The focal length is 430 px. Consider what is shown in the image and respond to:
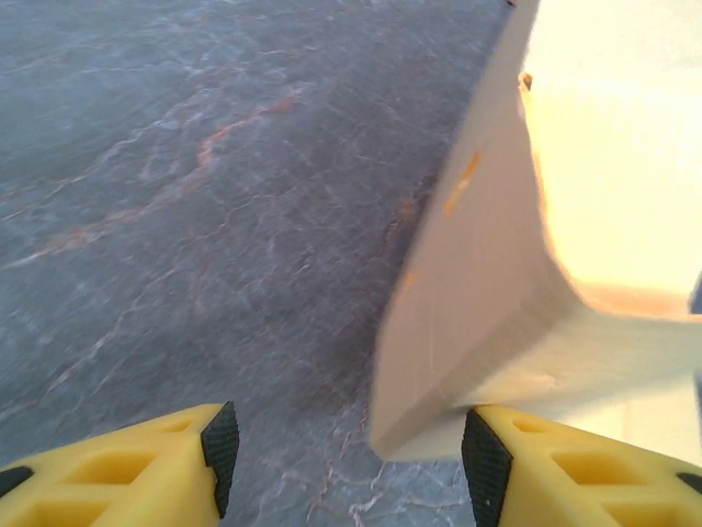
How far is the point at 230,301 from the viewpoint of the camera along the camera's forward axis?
190mm

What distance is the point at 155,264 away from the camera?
0.19 metres

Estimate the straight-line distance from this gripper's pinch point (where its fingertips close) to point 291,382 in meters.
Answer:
0.09

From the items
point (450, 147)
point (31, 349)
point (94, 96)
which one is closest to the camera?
point (31, 349)

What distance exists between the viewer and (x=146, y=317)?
177 millimetres

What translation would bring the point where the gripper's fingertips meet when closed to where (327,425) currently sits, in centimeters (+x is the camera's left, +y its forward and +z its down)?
(0.9, 8.1, 3.1)

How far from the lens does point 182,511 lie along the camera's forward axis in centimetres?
6.6

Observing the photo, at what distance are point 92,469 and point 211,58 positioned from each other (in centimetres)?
25.7

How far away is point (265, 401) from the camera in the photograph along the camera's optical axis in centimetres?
17.3

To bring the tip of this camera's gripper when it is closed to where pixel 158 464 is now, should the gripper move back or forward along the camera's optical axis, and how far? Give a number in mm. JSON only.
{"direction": "back", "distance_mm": 28}

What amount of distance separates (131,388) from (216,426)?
0.330 feet

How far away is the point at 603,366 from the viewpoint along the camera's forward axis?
75 millimetres

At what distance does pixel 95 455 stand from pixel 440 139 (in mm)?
262

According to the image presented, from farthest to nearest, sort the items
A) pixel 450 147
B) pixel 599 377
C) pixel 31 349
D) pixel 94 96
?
1. pixel 450 147
2. pixel 94 96
3. pixel 31 349
4. pixel 599 377

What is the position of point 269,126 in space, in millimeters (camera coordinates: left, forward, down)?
(44, 249, -79)

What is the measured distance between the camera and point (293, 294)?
20.0 centimetres

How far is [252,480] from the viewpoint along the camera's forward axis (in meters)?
0.16

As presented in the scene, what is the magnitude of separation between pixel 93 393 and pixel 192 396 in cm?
3.5

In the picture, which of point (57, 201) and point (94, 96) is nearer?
point (57, 201)

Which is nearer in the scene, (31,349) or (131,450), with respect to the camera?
(131,450)

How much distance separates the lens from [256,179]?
22.7 centimetres

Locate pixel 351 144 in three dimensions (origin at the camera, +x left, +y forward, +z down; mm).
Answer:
(-4, 259, -72)

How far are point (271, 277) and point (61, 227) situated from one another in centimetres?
9.3

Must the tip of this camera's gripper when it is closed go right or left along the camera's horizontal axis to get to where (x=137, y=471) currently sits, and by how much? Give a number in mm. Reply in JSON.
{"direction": "left", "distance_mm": 36}

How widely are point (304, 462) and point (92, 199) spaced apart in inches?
5.90

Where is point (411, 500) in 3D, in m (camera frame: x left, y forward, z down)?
(-0.026, 0.169, 0.093)

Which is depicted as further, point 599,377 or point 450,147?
point 450,147
